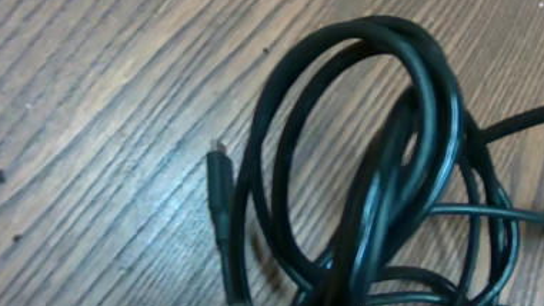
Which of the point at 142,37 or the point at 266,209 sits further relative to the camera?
the point at 142,37

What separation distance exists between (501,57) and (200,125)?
5.65 inches

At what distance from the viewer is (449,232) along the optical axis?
18.4cm

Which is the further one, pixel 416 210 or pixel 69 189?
pixel 69 189

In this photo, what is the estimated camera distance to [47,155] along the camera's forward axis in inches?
7.01

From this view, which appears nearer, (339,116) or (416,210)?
(416,210)

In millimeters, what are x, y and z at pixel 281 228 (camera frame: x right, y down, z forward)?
(4, 27, 169)

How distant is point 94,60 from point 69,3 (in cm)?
2.7

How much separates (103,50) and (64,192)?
58 mm

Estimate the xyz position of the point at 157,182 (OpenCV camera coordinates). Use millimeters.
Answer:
(-42, 11, 179)

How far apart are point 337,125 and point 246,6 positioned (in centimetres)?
6.5

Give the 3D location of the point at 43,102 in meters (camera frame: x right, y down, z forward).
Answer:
(-0.085, -0.019, 0.184)

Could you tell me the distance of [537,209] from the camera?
0.190 metres

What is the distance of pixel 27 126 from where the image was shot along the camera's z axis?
0.181m

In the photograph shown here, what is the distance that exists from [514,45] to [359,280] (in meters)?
0.185

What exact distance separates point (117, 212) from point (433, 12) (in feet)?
0.539

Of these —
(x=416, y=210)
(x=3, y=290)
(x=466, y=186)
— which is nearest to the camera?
(x=416, y=210)

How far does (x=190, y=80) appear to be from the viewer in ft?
0.633

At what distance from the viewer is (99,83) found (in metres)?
0.189

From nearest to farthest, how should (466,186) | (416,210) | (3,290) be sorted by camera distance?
(416,210) < (3,290) < (466,186)

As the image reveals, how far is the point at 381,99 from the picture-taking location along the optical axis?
19.9 centimetres

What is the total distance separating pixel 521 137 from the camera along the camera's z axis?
20.1cm

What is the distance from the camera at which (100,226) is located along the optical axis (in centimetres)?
17.2
